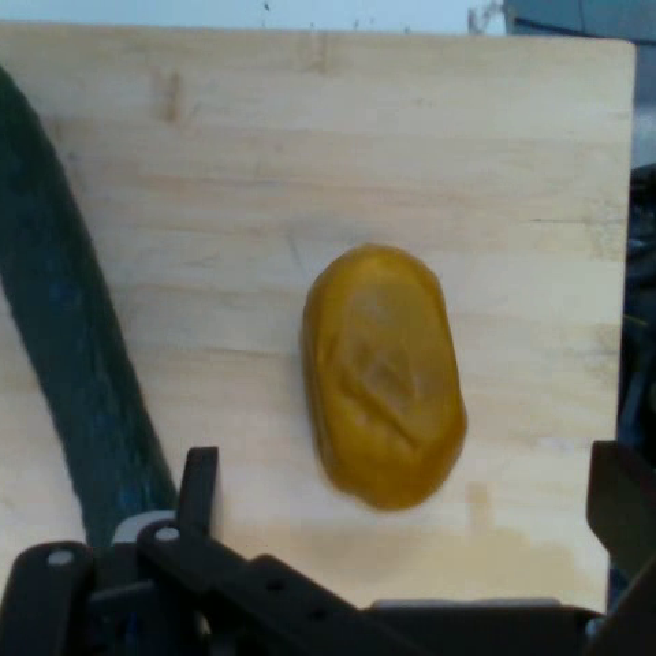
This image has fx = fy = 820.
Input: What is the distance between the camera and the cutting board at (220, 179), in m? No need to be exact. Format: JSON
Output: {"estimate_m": 0.36}
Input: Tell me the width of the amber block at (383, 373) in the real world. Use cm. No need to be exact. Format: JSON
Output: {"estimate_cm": 5}
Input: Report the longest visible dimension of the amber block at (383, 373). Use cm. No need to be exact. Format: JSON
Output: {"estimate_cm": 9}
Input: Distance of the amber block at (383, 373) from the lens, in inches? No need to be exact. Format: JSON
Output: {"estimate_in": 11}
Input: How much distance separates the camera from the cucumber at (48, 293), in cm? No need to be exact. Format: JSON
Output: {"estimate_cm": 32}
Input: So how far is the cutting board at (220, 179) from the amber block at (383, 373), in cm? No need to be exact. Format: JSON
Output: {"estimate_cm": 13}
